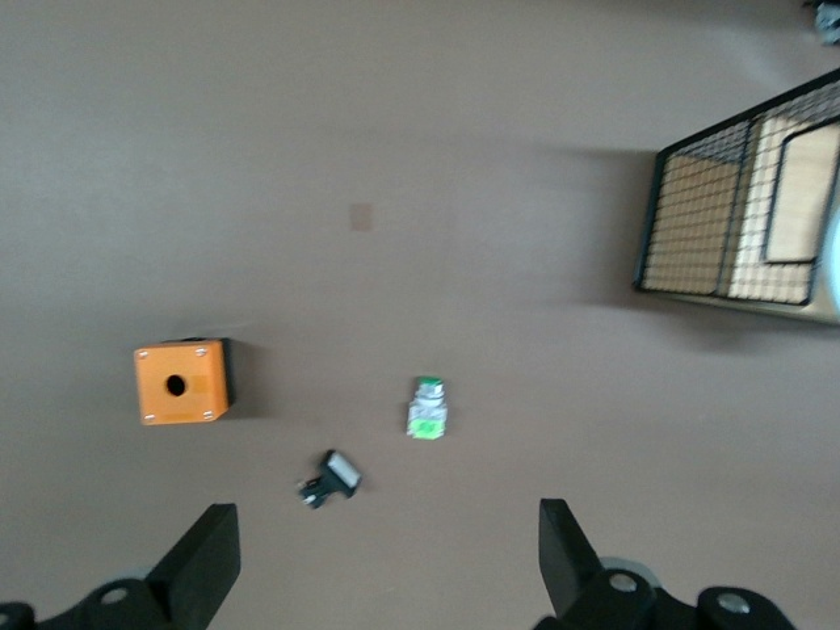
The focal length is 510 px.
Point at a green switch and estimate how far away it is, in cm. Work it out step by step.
Position in the image: (428, 408)
Endpoints: (426, 377), (426, 439)
Apparent span = 439 − 377 = 62 px
True span ≈ 6.6 cm
Distance = focal length × true span / apparent span = 510 × 6.6 / 62 = 54.3 cm
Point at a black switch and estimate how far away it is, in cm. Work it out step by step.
Position in the image: (330, 478)
Endpoints: (314, 508), (348, 460)
Apparent span = √((348 − 314)² + (508 − 460)²) = 59 px
True span ≈ 6.7 cm
Distance = focal length × true span / apparent span = 510 × 6.7 / 59 = 57.9 cm
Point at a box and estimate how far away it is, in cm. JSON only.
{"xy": [183, 383], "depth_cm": 50.3}
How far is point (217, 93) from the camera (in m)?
0.527
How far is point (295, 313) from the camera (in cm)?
55.7
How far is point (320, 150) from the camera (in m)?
0.539
